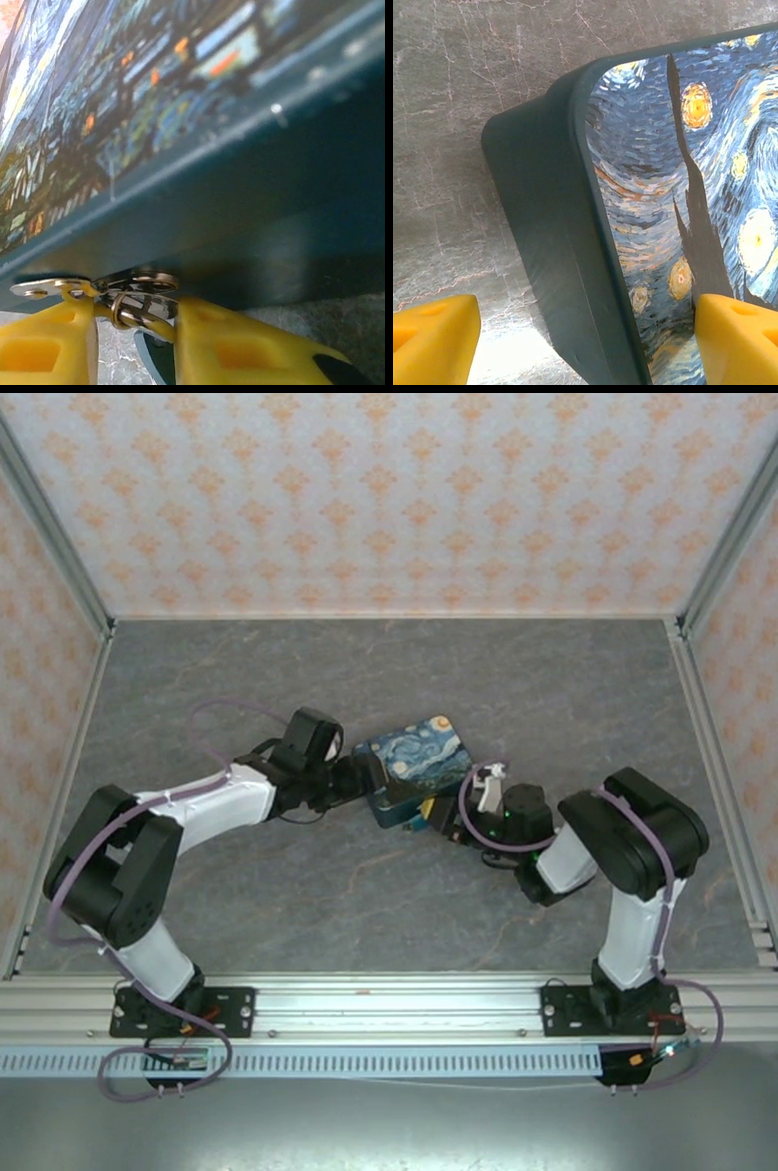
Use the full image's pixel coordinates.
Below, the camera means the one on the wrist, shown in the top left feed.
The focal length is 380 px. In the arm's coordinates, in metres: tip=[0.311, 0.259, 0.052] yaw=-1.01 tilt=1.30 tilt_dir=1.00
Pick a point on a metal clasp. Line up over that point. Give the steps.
Metal clasp: pixel (50, 286)
Going straight down, the gripper lands at: (138, 314)
Error right in the picture ≈ 0.003 m
Error up in the picture ≈ 0.001 m
Picture right, in the arm's axes = (cos(yaw), sin(yaw)) = (cos(-1.01), sin(-1.01)) = (0.532, -0.847)
Picture up, in the arm's axes = (-sin(yaw), cos(yaw)) = (0.847, 0.532)
Move = error right * picture right + error up * picture up = 0.003 * (0.532, -0.847) + 0.001 * (0.847, 0.532) = (0.002, -0.002) m
New position = tip + move = (0.311, 0.259) + (0.002, -0.002) = (0.313, 0.257) m
Distance to move = sqrt(0.002^2 + (-0.002)^2) = 0.003 m
Lined up to begin with (within 0.02 m)? 0.003 < 0.02, so yes
